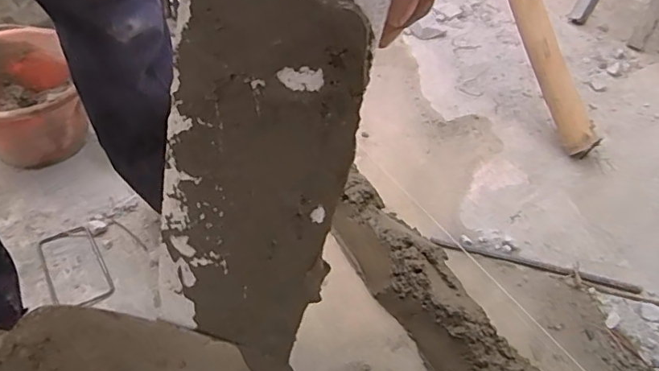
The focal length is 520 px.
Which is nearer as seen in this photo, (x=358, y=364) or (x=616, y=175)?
(x=358, y=364)

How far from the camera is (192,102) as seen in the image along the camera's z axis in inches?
8.15

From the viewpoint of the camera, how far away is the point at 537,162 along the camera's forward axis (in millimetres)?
1004

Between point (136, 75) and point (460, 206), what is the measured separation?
1.902ft

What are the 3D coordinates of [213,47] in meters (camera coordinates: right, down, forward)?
(-0.043, -0.051, 0.192)

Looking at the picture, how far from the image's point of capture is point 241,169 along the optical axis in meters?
0.221

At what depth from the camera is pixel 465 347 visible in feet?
2.207

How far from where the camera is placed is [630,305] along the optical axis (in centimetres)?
78.3

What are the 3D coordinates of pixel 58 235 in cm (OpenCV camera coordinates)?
(-43.0, 7.9, 82.9)

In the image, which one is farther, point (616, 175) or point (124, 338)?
point (616, 175)

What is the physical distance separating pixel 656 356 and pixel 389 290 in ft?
1.246

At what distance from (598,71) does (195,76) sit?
1.258 meters

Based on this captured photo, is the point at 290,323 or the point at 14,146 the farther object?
the point at 14,146

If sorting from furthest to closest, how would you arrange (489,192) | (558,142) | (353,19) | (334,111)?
(558,142), (489,192), (334,111), (353,19)

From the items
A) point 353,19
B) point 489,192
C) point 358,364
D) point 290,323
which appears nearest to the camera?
point 353,19

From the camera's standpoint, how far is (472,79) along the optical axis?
117.0 cm

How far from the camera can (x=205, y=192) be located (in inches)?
9.05

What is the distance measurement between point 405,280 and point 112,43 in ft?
1.588

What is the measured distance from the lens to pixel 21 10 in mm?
1140

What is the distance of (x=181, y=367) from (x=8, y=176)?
2.651ft

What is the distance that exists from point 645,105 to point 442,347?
79.2 centimetres

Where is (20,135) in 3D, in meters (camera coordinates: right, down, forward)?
(-0.488, -0.079, 0.827)

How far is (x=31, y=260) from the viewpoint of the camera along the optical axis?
0.800 metres
